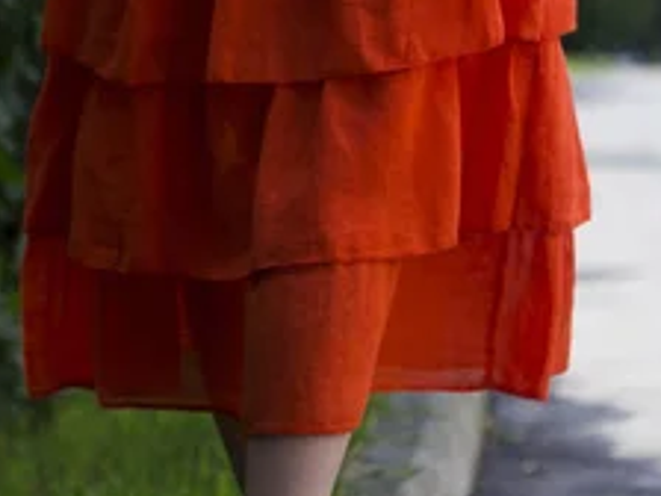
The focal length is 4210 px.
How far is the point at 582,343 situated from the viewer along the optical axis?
497 inches

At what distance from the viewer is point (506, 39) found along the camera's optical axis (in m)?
4.71

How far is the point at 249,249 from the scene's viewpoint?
459cm

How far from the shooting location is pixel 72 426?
8.47 metres

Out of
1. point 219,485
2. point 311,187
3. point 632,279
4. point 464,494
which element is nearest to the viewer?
point 311,187

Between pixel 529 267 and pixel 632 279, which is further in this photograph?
pixel 632 279

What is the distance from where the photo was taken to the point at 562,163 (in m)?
4.75

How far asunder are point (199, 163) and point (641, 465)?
183 inches

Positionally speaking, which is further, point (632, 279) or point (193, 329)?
point (632, 279)

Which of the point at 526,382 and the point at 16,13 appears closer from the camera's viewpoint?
the point at 526,382

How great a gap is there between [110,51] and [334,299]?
0.42m

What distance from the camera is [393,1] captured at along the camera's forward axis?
451 centimetres

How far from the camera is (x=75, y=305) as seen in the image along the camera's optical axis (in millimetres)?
5125

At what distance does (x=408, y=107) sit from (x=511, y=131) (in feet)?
0.63

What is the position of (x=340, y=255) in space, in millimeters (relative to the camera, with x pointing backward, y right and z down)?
(-4500, 11, 8)

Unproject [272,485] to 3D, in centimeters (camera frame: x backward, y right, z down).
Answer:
(-465, -6, 26)

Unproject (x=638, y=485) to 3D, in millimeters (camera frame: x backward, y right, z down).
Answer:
(-8864, 645, 497)

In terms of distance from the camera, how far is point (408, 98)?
15.0 feet

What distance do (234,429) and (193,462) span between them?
251cm

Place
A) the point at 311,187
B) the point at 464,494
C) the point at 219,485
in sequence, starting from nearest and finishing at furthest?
the point at 311,187
the point at 219,485
the point at 464,494

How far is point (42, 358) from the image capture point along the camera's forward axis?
203 inches

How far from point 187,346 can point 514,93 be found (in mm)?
530

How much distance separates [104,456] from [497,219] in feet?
10.7
